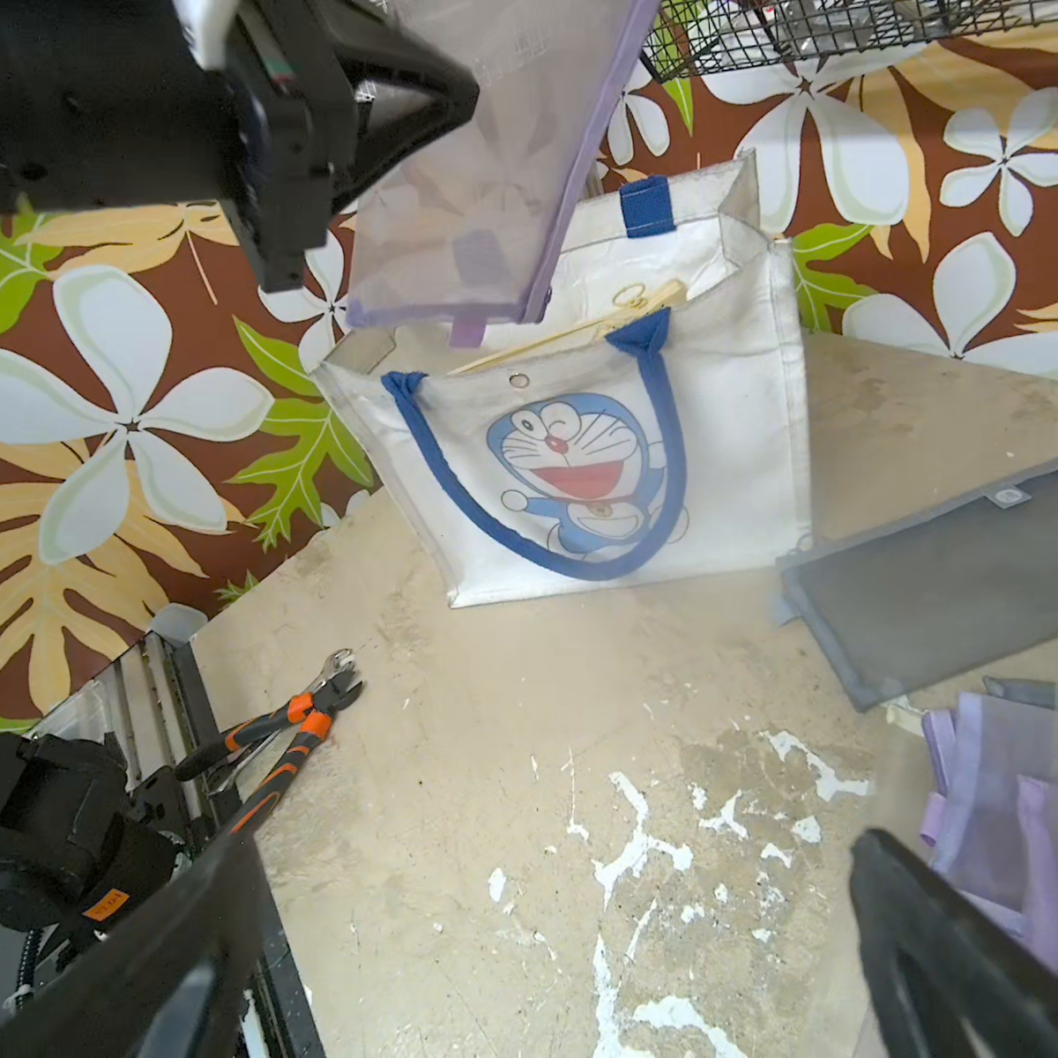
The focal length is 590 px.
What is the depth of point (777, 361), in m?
0.36
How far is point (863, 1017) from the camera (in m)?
0.28
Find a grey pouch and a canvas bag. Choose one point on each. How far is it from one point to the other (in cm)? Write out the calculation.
Grey pouch: pixel (929, 597), depth ≈ 40.6 cm
Canvas bag: pixel (612, 460), depth ≈ 41.1 cm
Gap across the image ≈ 23.4 cm
Depth gap = 41.1 − 40.6 = 0.5 cm
Total distance = √(gap across the image² + depth gap²) = √(23.4² + 0.5²) = 23.4 cm
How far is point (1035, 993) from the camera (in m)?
0.06
